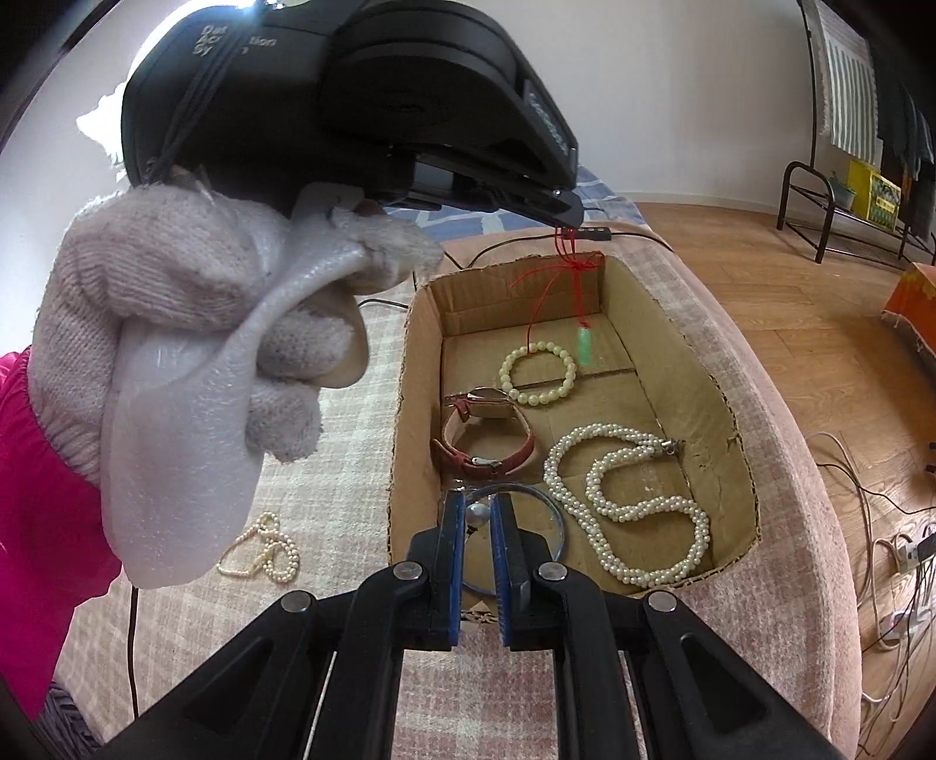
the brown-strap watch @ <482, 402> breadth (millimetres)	65
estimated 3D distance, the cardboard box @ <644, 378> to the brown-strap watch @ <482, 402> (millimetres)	123
